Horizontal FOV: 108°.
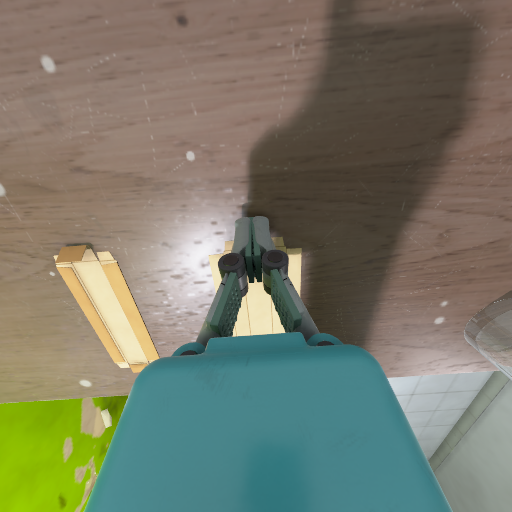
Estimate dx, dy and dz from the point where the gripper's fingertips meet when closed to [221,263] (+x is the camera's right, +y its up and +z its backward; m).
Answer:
(-0.017, -0.015, 0.035)

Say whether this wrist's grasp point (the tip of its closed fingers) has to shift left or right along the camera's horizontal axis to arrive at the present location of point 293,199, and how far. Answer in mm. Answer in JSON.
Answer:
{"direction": "right", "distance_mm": 31}

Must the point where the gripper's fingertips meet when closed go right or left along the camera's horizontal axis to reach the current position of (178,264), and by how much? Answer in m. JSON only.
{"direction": "left", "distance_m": 0.068}

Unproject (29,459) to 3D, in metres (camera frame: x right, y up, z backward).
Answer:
(-1.007, -0.904, -0.828)

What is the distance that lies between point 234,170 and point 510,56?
0.180 m

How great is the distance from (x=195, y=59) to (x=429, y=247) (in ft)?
0.740

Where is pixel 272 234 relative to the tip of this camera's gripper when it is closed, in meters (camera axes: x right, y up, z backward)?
(0.016, 0.007, -0.021)

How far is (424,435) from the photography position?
1.994 m

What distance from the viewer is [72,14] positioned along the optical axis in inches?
4.00

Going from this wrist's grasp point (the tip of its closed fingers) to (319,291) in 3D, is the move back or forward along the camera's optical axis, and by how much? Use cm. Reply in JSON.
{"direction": "forward", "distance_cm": 4.8}

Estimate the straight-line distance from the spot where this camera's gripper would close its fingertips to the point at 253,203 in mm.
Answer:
32

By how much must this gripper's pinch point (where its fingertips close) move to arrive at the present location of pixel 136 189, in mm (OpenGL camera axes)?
(-88, 39, -4)

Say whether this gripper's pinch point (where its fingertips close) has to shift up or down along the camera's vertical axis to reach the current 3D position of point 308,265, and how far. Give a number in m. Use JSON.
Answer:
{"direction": "down", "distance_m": 0.020}

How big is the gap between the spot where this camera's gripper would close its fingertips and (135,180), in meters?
0.098

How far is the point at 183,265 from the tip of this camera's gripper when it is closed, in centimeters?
7.4

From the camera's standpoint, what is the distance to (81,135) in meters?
0.125

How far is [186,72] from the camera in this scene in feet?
0.369

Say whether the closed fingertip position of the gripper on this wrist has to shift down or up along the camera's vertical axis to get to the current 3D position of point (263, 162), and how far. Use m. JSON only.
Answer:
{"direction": "up", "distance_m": 0.056}

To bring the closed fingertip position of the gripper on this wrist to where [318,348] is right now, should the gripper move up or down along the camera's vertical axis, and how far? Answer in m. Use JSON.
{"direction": "down", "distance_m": 0.038}

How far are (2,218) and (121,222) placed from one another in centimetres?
9.2
